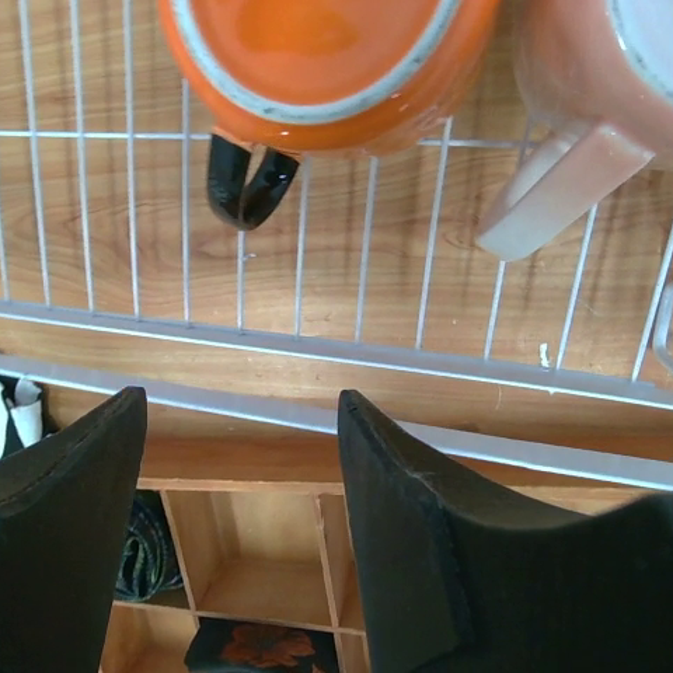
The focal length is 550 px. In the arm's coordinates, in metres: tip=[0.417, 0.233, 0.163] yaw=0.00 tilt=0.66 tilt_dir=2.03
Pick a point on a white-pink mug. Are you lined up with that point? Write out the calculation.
White-pink mug: pixel (619, 73)
Going straight down, the gripper lands at: (342, 297)
Gap right in the image ≈ 0.079 m
Gap up in the image ≈ 0.080 m
Image right, in the arm's axes = (cos(yaw), sin(yaw)) = (cos(0.00), sin(0.00)) = (1.000, 0.000)
Image up, in the arm's axes = (-sin(yaw), cos(yaw)) = (0.000, 1.000)
Move = gap right × image right + gap up × image up = 0.079 × (1.000, 0.000) + 0.080 × (0.000, 1.000) = (0.079, 0.080) m
New position = tip + move = (0.417, 0.233) + (0.079, 0.080) = (0.496, 0.313) m
Length of the move = √(0.079² + 0.080²) = 0.112 m
Lined up (within 0.02 m)? 0.112 ≥ 0.02, so no
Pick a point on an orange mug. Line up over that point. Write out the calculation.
Orange mug: pixel (349, 77)
Going straight down, the gripper lands at: (342, 297)
Gap right in the image ≈ 0.024 m
Gap up in the image ≈ 0.083 m
Image right, in the arm's axes = (cos(yaw), sin(yaw)) = (cos(0.00), sin(0.00)) = (1.000, 0.000)
Image up, in the arm's axes = (-sin(yaw), cos(yaw)) = (0.000, 1.000)
Move = gap right × image right + gap up × image up = 0.024 × (1.000, 0.000) + 0.083 × (0.000, 1.000) = (0.024, 0.083) m
New position = tip + move = (0.417, 0.233) + (0.024, 0.083) = (0.441, 0.316) m
Length of the move = √(0.024² + 0.083²) = 0.086 m
Lined up already (within 0.02 m)? 0.086 ≥ 0.02, so no
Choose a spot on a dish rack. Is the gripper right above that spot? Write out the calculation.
Dish rack: pixel (288, 323)
Going straight down, the gripper lands at: (342, 297)
Gap right in the image ≈ -0.029 m
Gap up in the image ≈ -0.016 m
Image right, in the arm's axes = (cos(yaw), sin(yaw)) = (cos(0.00), sin(0.00)) = (1.000, 0.000)
Image up, in the arm's axes = (-sin(yaw), cos(yaw)) = (0.000, 1.000)
Move = gap right × image right + gap up × image up = -0.029 × (1.000, 0.000) + (-0.016) × (0.000, 1.000) = (-0.029, -0.016) m
New position = tip + move = (0.417, 0.233) + (-0.029, -0.016) = (0.388, 0.217) m
Length of the move = √((-0.029)² + (-0.016)²) = 0.033 m
Lined up (within 0.02 m)? 0.033 ≥ 0.02, so no
